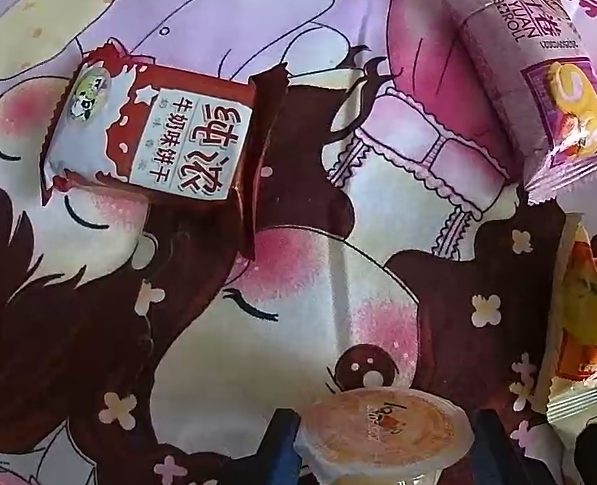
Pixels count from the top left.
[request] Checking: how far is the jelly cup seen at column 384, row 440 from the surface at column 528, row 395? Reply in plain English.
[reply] It comes to 6.4 centimetres.
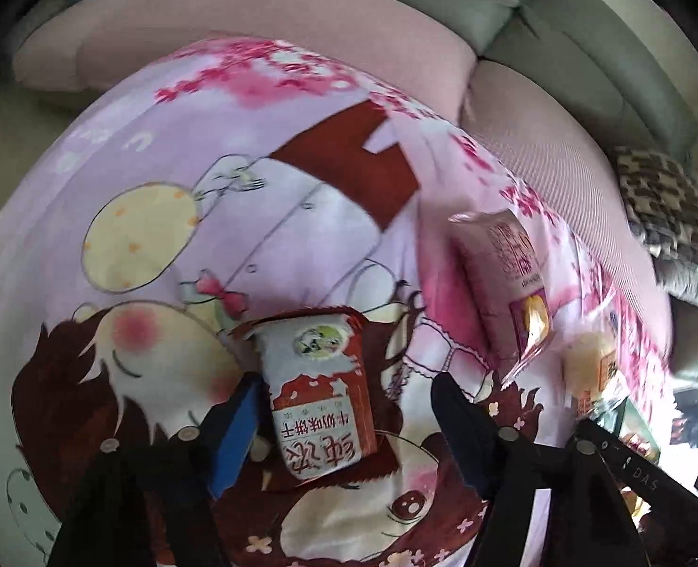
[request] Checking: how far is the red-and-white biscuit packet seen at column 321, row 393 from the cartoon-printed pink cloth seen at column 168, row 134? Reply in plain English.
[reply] It comes to 16.6 centimetres.
